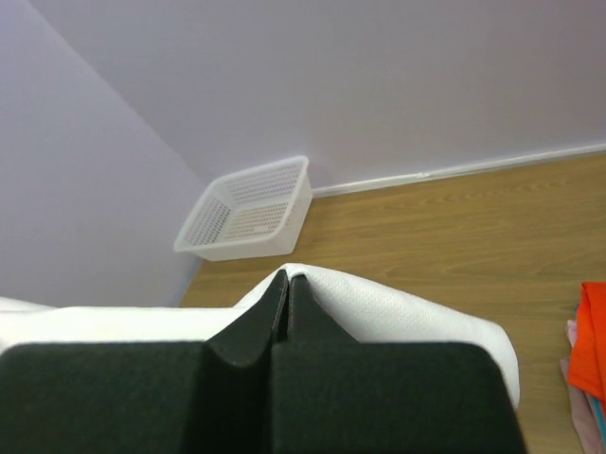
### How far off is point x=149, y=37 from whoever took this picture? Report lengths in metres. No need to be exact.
Approximately 0.77 metres.

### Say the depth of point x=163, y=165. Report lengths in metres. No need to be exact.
Close to 1.02 metres.

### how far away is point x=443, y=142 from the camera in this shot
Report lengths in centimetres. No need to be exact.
Roughly 75 centimetres from the viewpoint.

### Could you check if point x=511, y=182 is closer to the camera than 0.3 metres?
No.

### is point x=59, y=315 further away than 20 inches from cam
No.

